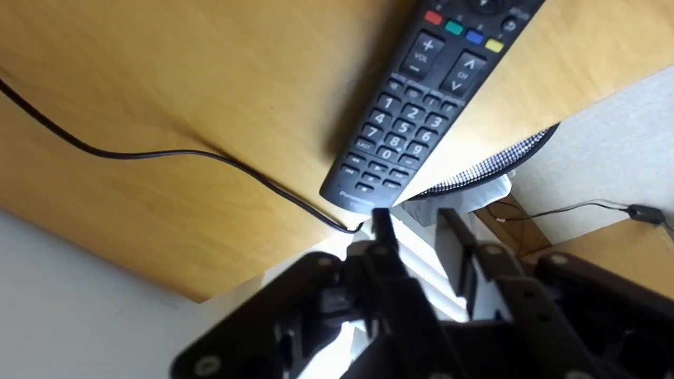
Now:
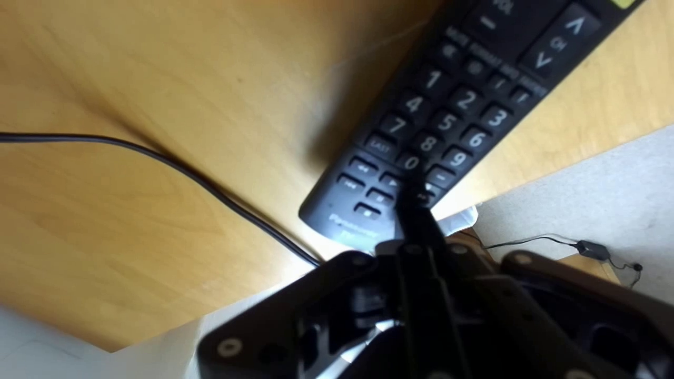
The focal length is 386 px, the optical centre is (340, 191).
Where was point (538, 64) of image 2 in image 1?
[453, 88]
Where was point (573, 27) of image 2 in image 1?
[469, 65]
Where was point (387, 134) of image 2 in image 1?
[367, 137]
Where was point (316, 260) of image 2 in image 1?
[338, 225]
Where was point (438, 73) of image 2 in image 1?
[391, 99]
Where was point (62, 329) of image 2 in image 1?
[165, 286]
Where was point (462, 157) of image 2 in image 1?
[419, 148]
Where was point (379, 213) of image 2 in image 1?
[372, 189]
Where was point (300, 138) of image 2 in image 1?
[315, 141]
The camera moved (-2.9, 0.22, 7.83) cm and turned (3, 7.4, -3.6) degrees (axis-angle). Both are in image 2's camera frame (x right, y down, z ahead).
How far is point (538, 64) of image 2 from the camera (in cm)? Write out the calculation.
In image 1: (453, 88)
Lens distortion: small
Corrected for the turn = (453, 88) rotated by (-3, -7.4, 3.6) degrees = (405, 117)
Parallax in x = 405 − 538 = -133 px
Pixels from centre = 405 − 340 = 65 px
Depth = (focal length × move right − pixels from centre × move ahead) ÷ parallax = (386 × (-2.9) − 65 × 7.83) ÷ (-133) = (-1119.4 − 508.95) ÷ (-133) = -1628.35 ÷ (-133) = 12.2 cm
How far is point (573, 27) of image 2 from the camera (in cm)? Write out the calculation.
In image 1: (469, 65)
Lens distortion: small
Corrected for the turn = (469, 65) rotated by (-3, -7.4, 3.6) degrees = (421, 97)
Parallax in x = 421 − 573 = -152 px
Pixels from centre = 421 − 340 = 81 px
Depth = (focal length × move right − pixels from centre × move ahead) ÷ parallax = (386 × (-2.9) − 81 × 7.83) ÷ (-152) = (-1119.4 − 634.23) ÷ (-152) = -1753.63 ÷ (-152) = 11.5 cm
